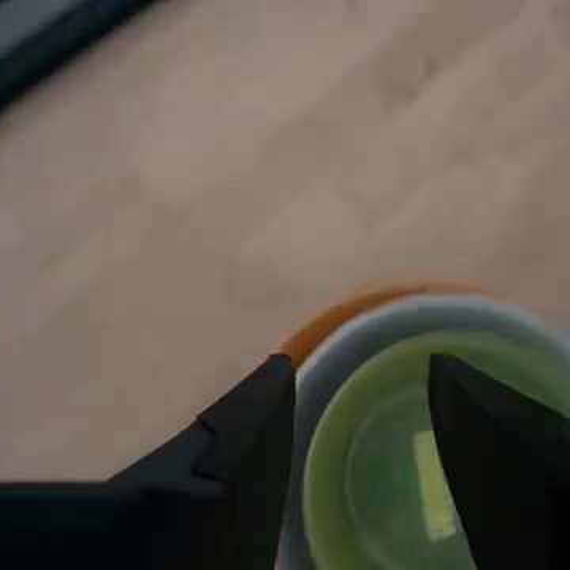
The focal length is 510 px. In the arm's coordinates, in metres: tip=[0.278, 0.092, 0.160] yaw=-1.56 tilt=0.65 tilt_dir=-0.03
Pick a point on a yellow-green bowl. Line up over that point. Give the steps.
Yellow-green bowl: at (388, 459)
Going straight down, the gripper lands at: (338, 413)
Offset right in the picture ≈ 0.023 m
Offset up in the picture ≈ -0.018 m
Picture right, in the arm's axes = (cos(yaw), sin(yaw)) = (cos(-1.56), sin(-1.56)) = (0.011, -1.000)
Picture up, in the arm's axes = (-sin(yaw), cos(yaw)) = (1.000, 0.011)
Move = offset right × picture right + offset up × picture up = 0.023 × (0.011, -1.000) + (-0.018) × (1.000, 0.011) = (-0.018, -0.023) m
New position = tip + move = (0.278, 0.092) + (-0.018, -0.023) = (0.260, 0.069) m
Length of the move = √((-0.018)² + (-0.023)²) = 0.029 m
Lined up to begin with (within 0.02 m)? 0.029 ≥ 0.02, so no
